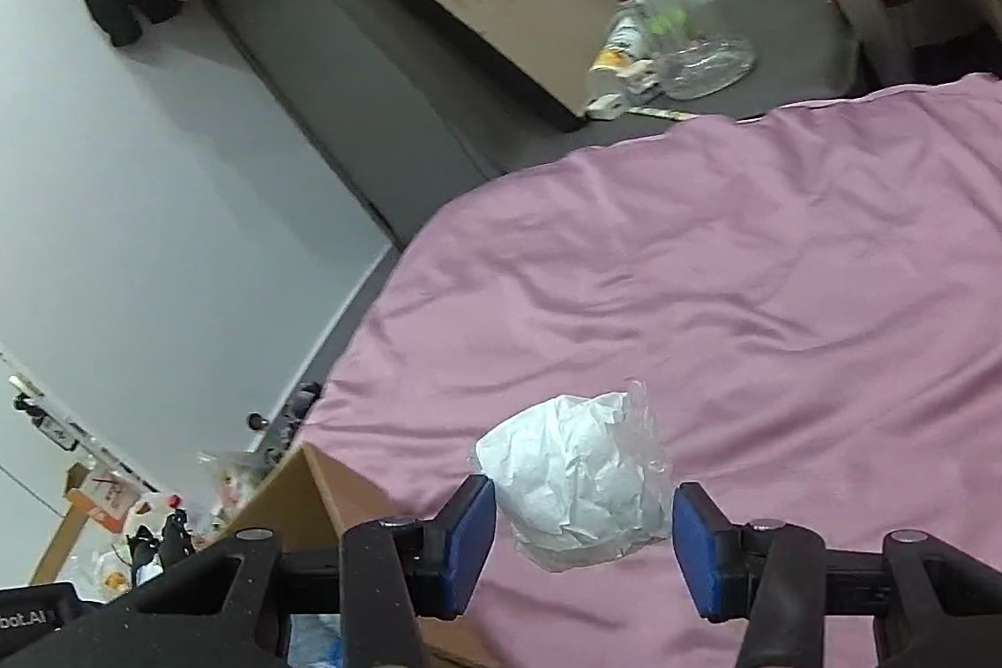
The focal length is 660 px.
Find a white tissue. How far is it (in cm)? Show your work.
Location: (577, 471)
Edges: (551, 400), (601, 561)
Span in the image = √((601 - 551)² + (561 - 400)²) = 169 px
Real span ≈ 3.6 cm
Depth = focal length × real span / span in the image = 660 × 3.6 / 169 = 14.1 cm
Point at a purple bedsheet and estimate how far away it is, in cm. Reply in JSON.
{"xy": [979, 312], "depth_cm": 30.3}
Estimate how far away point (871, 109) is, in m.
0.455
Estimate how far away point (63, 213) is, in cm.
106.3
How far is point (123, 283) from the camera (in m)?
1.190
